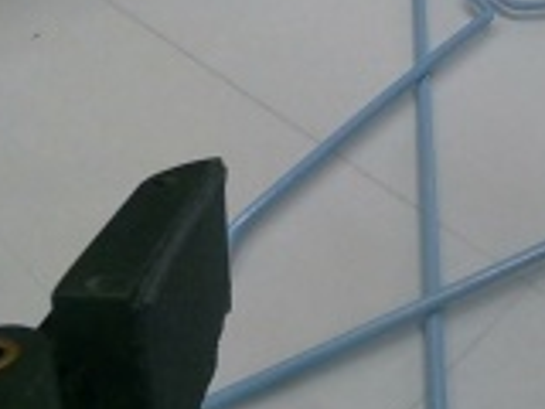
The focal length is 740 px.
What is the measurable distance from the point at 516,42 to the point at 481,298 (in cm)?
11.1

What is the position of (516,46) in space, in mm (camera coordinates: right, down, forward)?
(89, -58, 259)

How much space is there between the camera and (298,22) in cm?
28.6

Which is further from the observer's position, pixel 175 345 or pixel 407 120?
pixel 407 120

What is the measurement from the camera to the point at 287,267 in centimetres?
21.3

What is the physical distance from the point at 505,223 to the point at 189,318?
0.15 m

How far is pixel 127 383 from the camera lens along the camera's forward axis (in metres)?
0.07

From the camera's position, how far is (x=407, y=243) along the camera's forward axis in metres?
0.21

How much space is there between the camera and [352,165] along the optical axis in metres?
0.23

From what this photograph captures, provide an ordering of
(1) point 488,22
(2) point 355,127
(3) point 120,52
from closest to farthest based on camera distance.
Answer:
(2) point 355,127
(1) point 488,22
(3) point 120,52

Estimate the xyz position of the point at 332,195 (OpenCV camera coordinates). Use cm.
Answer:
(1.9, -0.3, 22.8)

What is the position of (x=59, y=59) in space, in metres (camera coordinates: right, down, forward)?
(-0.079, -0.055, 0.291)

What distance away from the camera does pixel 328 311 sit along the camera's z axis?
20.2 centimetres

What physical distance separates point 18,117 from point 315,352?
145 mm

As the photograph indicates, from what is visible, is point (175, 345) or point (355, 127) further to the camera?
point (355, 127)

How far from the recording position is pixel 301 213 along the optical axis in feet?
0.74

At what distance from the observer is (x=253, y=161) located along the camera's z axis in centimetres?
24.2

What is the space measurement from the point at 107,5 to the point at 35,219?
11.1cm

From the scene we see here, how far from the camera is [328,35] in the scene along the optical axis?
27.7 cm

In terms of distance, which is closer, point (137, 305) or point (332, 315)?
point (137, 305)

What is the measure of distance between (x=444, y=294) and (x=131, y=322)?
0.14m

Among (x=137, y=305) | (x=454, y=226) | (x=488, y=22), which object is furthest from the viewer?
(x=488, y=22)

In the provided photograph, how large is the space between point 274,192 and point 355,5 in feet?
0.33
